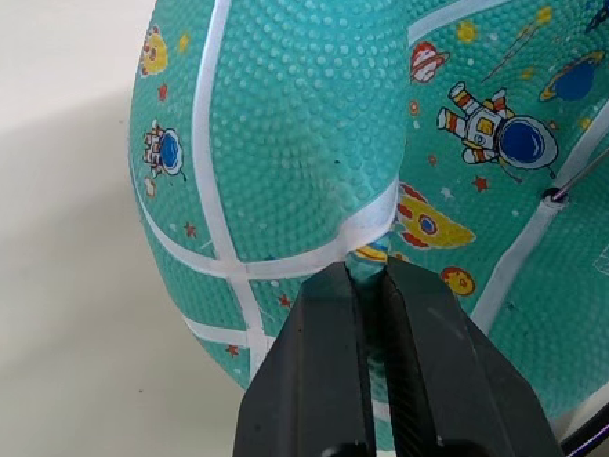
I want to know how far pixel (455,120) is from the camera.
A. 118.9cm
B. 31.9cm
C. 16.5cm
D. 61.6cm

C

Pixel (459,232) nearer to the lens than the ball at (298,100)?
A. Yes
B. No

B

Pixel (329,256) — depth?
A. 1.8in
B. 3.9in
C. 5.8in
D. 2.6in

B

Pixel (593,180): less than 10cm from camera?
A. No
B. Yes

A

